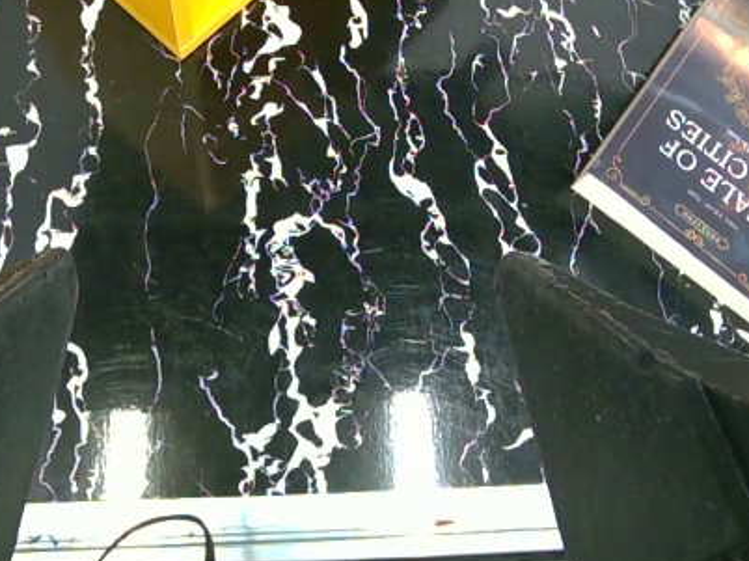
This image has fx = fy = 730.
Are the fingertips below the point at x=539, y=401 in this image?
No.
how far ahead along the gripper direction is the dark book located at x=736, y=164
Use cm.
21.9 cm.
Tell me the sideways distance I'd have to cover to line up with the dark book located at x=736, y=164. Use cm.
27.3 cm to the right.
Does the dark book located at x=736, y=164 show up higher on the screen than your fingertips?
Yes.
